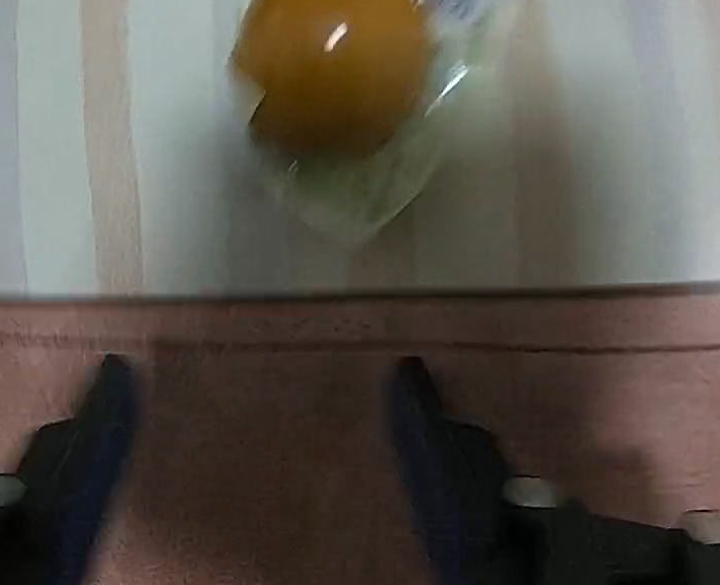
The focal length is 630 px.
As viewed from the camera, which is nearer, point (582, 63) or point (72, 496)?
point (72, 496)

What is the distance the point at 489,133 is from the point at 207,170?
6.2 centimetres

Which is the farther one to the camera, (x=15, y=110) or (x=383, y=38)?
(x=15, y=110)

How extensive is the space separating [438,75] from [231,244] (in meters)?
0.06

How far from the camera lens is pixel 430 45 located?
0.11 meters

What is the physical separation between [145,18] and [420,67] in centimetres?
6.9

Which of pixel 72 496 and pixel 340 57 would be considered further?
pixel 340 57

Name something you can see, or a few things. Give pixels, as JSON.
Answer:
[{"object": "clear-wrapped orange-brown round snack", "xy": [335, 65]}]

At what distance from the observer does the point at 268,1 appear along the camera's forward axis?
0.11m

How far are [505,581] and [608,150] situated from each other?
0.08 metres

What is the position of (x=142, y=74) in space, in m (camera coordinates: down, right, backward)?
(-0.051, -0.051, -0.135)

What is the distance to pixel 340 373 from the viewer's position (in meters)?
0.13

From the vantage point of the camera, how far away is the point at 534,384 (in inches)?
4.80

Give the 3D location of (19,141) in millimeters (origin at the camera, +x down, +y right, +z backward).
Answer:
(-39, -90, -146)

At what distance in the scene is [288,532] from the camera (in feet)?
0.46

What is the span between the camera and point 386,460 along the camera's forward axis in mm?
133

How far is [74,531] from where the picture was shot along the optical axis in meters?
0.08

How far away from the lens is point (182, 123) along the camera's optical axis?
0.14 m
